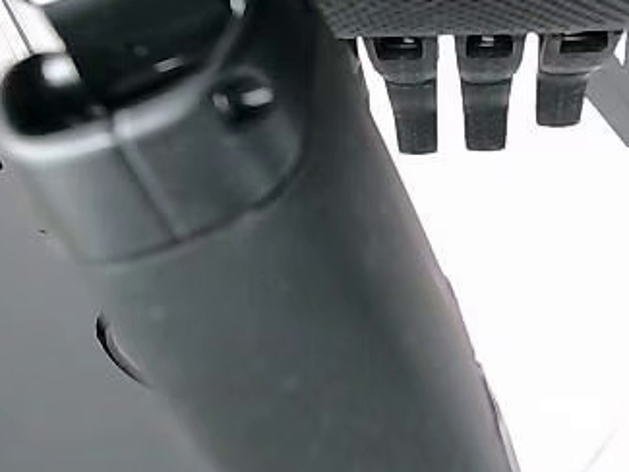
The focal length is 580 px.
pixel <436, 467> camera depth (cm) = 7.5
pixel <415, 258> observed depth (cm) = 7.1
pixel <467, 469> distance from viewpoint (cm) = 7.8
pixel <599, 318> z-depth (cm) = 49.7
